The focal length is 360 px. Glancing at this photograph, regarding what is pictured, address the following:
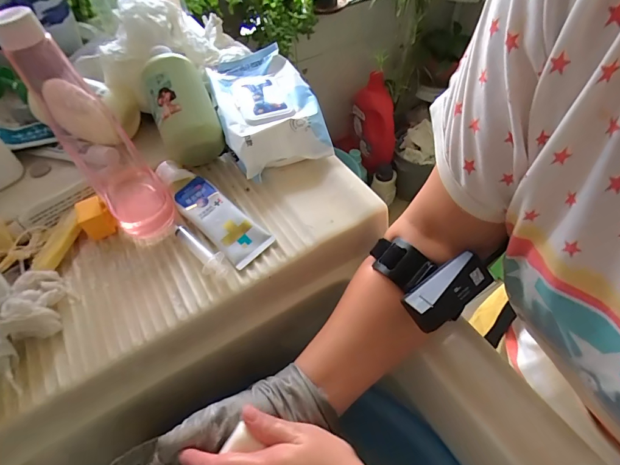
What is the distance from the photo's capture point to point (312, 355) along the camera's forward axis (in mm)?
331

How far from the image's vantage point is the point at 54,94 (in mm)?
386

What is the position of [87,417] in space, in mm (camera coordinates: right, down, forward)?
(-199, 165, 323)

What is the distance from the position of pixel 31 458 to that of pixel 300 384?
23.6 cm

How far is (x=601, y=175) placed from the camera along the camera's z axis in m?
0.19

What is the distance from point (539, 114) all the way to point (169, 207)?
33.8cm

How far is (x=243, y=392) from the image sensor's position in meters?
0.32

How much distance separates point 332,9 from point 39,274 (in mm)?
1277

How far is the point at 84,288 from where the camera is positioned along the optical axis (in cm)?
35.7

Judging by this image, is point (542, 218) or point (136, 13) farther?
point (136, 13)

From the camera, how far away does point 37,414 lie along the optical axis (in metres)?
0.30

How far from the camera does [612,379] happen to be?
0.730ft

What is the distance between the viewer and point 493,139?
241 mm

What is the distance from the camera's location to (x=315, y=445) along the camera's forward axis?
267 millimetres

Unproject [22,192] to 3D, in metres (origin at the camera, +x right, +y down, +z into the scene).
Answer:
(-0.340, -0.047, 0.429)

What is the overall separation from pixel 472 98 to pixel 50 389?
397 mm

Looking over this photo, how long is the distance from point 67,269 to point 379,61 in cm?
121.9

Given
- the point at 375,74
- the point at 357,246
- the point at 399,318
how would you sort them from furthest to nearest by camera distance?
the point at 375,74, the point at 357,246, the point at 399,318

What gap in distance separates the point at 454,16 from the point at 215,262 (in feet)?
5.45

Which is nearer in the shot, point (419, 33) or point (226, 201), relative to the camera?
point (226, 201)

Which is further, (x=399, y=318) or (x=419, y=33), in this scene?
(x=419, y=33)

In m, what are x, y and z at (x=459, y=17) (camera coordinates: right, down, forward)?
(0.631, -0.909, 1.531)

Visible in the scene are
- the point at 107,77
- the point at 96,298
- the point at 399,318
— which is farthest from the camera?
the point at 107,77
